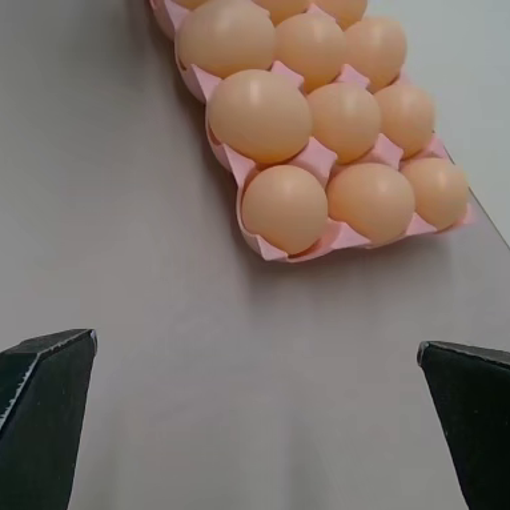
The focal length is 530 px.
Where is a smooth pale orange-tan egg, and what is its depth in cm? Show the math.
Position in the image: (369, 196)
Endpoints: (334, 177), (409, 221)
Span in pixels = √((409 − 334)² + (221 − 177)²) = 87 px
Real span ≈ 4.1 cm
Depth = focal length × real span ÷ span in pixels = 530 × 4.1 ÷ 87 = 25.0 cm
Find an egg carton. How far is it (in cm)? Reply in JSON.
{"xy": [316, 159], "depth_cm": 24.7}
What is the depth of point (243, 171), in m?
0.234
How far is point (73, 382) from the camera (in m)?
0.089
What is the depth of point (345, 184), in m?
0.249
